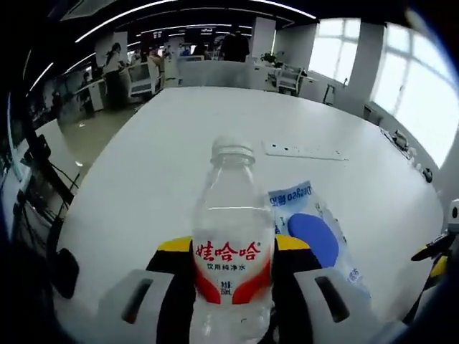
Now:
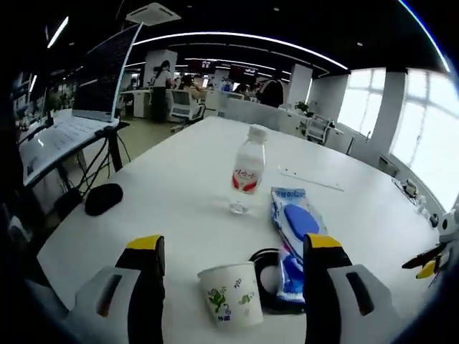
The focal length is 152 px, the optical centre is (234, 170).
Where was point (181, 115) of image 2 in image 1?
[143, 91]
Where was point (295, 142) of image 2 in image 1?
[272, 100]
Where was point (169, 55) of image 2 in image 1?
[118, 37]
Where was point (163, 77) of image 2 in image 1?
[115, 61]
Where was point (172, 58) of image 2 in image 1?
[122, 38]
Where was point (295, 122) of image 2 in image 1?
[263, 74]
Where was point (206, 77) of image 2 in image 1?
[161, 48]
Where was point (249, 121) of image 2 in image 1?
[213, 83]
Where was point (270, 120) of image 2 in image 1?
[237, 78]
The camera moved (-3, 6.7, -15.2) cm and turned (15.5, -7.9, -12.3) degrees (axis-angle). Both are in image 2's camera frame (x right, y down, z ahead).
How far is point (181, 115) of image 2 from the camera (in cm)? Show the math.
In image 1: (143, 91)
Lens distortion: too large to triangulate
Depth by eye ≈ 247.3 cm
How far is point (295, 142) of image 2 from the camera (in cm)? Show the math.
In image 1: (272, 100)
Lens distortion: too large to triangulate
Depth by eye ≈ 86.9 cm
